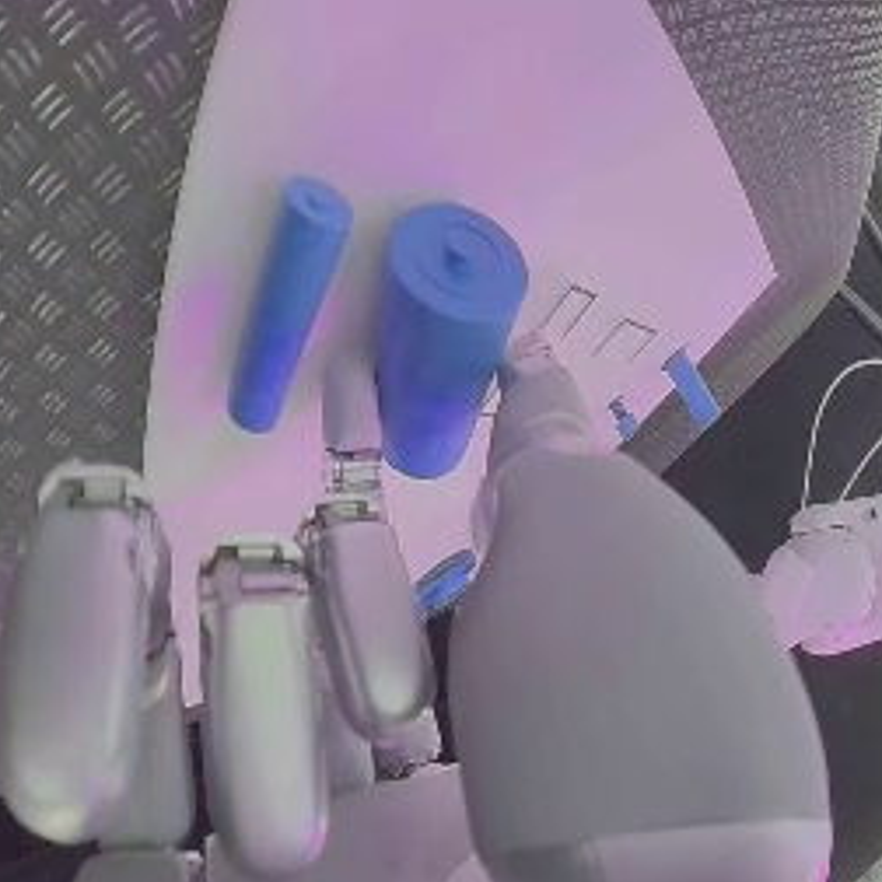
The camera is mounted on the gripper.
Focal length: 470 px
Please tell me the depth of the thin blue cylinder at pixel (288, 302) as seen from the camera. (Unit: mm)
Approximately 87 mm.
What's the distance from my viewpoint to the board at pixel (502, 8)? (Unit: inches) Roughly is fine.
Approximately 3 in.
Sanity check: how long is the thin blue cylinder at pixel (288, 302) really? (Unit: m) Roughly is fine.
Approximately 0.05 m.
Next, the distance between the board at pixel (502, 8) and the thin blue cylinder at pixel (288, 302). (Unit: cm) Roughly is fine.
Approximately 7 cm.
